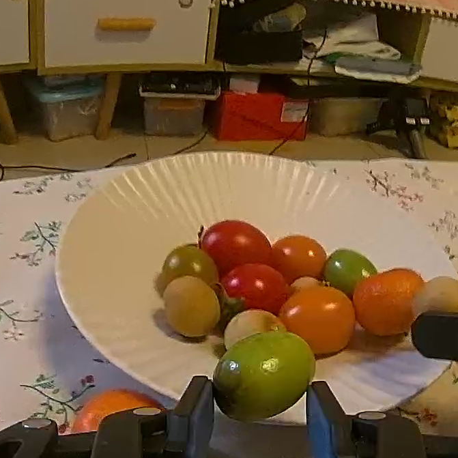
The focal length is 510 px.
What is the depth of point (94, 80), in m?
1.079
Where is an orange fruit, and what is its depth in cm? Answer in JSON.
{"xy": [385, 295], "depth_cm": 23.0}
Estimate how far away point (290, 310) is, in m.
0.236
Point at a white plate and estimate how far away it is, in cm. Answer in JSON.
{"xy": [116, 243], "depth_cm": 26.4}
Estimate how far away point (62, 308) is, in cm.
26.2
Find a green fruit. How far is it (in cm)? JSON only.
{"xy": [260, 379], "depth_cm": 14.7}
